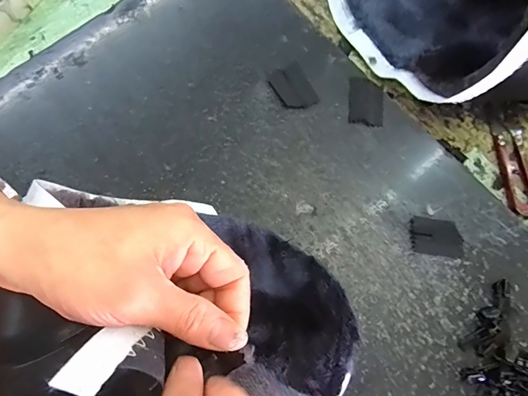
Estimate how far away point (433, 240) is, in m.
0.286
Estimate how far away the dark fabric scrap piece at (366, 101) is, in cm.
31.7
